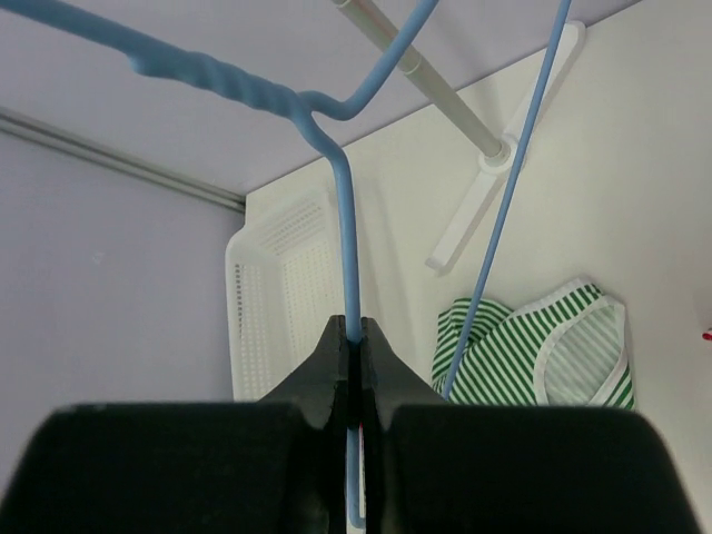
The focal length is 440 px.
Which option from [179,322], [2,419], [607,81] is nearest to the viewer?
[607,81]

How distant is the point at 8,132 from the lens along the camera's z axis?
0.684m

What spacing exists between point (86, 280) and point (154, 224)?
170 millimetres

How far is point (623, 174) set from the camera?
0.499m

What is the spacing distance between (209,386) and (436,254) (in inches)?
21.54

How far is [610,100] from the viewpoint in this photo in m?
0.523

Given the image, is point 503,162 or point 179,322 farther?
point 179,322

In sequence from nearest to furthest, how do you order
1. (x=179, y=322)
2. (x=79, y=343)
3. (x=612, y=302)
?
(x=612, y=302)
(x=79, y=343)
(x=179, y=322)

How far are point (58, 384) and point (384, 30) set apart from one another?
0.698 metres

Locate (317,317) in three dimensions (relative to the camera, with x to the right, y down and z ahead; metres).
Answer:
(-0.076, 0.081, 0.770)

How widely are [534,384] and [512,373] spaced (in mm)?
27

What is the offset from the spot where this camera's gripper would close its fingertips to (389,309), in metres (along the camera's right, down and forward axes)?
(0.047, 0.039, 0.528)

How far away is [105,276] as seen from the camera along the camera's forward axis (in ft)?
2.498

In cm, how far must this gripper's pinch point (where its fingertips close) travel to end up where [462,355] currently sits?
42.3

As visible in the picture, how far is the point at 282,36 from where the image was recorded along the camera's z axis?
555mm

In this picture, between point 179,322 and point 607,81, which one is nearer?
point 607,81

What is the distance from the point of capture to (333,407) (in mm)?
77

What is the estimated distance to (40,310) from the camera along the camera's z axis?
67.6cm

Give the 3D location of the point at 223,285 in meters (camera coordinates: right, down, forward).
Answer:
(-0.299, 0.029, 0.948)

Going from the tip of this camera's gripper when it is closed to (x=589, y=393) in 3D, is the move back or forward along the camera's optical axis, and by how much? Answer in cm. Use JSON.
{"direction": "forward", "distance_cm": 33.0}

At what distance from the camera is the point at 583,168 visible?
53.0 centimetres

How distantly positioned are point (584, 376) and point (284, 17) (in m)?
0.551

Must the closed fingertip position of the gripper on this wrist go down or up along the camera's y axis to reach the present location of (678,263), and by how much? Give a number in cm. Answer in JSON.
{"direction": "up", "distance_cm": 2.9}

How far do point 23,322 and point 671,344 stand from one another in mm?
859

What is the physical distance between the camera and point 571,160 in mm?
541

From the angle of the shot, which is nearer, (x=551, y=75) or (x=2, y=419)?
(x=551, y=75)

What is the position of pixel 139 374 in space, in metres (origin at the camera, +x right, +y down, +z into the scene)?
(-0.395, 0.183, 0.773)
